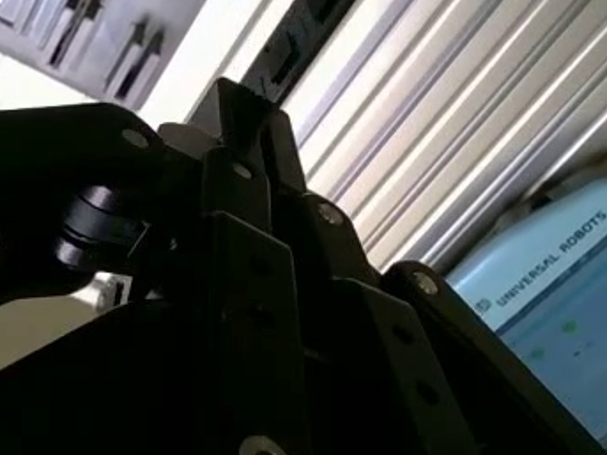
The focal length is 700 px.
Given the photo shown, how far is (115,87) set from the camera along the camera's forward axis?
335 millimetres

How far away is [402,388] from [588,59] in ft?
1.16

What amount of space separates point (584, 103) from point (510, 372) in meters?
0.34

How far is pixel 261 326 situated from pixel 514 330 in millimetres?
396

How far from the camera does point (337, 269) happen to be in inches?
4.31

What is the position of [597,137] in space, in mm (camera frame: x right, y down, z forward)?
(167, -53, 419)

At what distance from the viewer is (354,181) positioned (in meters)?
0.42

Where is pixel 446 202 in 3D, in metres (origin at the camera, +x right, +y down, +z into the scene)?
(0.085, -0.016, 0.434)

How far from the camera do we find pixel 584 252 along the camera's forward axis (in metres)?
0.42

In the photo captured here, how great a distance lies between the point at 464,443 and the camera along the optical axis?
8.0 centimetres

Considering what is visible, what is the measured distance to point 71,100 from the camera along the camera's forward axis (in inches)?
14.29

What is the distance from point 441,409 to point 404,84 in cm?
31.8

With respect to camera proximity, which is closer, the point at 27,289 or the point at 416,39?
the point at 27,289

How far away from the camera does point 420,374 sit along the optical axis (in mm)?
88

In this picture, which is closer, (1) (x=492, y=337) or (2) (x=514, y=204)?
(1) (x=492, y=337)

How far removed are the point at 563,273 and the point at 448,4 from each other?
6.79 inches

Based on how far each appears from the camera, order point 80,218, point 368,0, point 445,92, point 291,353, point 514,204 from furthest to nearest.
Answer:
point 514,204 > point 445,92 > point 368,0 > point 80,218 > point 291,353

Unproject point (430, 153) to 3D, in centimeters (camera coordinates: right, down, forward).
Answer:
(7.2, -4.3, 41.1)

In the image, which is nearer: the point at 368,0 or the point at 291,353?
the point at 291,353

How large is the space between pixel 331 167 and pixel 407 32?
88 mm

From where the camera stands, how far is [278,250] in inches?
3.82

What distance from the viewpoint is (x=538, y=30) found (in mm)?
375

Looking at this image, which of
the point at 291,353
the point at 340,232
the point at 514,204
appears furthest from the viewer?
the point at 514,204
